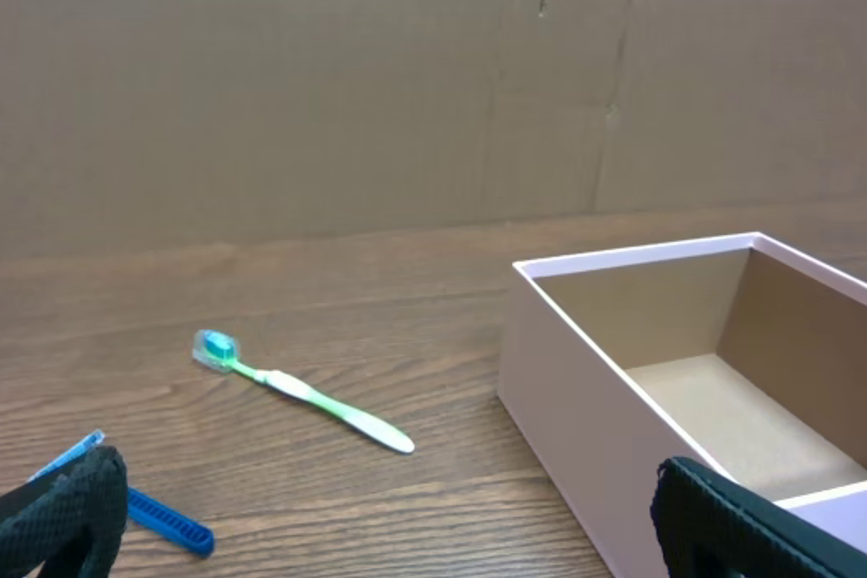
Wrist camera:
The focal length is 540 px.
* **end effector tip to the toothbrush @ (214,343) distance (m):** 0.325
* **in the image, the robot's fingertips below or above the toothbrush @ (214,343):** below
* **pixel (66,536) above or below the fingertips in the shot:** below
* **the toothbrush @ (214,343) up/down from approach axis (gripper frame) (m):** down by 0.139
